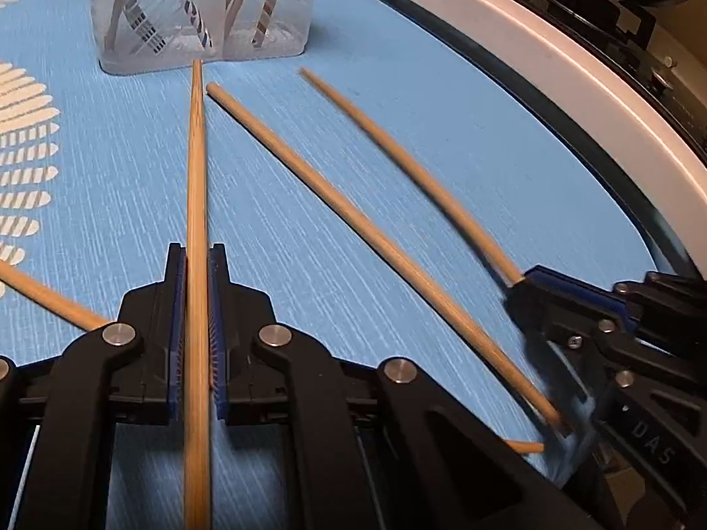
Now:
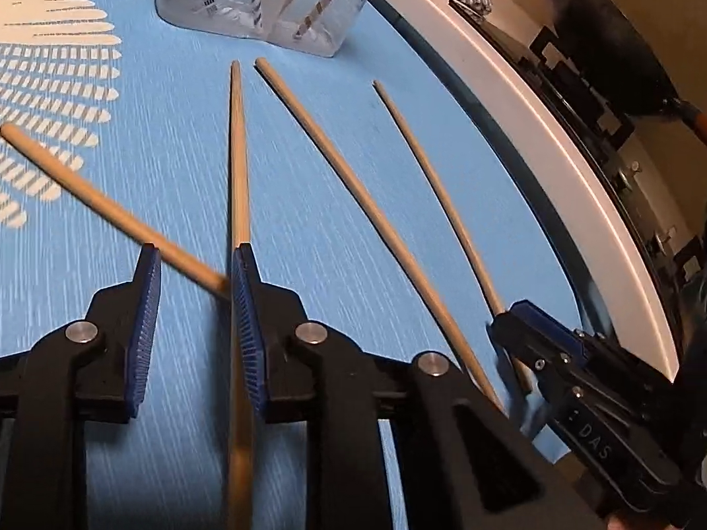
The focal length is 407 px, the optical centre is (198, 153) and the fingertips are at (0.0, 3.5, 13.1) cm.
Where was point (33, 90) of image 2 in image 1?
out of view
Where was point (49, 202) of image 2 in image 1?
out of view
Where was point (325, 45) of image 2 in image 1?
[291, 43]
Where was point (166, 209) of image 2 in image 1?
[110, 283]
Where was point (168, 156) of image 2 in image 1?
[111, 223]
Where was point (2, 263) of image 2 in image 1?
out of view
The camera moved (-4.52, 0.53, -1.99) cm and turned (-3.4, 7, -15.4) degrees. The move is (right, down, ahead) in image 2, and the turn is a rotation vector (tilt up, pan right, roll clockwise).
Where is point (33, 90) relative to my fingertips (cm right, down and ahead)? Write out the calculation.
Same point in image 1: out of view, so can't triangulate
Depth ≈ 17.0 cm
Right of the camera ≈ -7.3 cm
Down from the camera ≈ -2.8 cm
From the fingertips = (right, down, depth) − fingertips = (-7.3, -2.8, 17.0) − (0.0, 3.5, 13.1) = (-7.3, -6.3, 3.9) cm
Between the fingers? no
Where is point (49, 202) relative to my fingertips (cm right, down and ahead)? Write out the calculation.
Same point in image 1: out of view, so can't triangulate
Depth ≈ 13.7 cm
Right of the camera ≈ -5.3 cm
Down from the camera ≈ 1.7 cm
From the fingertips = (right, down, depth) − fingertips = (-5.3, 1.7, 13.7) − (0.0, 3.5, 13.1) = (-5.3, -1.8, 0.6) cm
Between the fingers? no
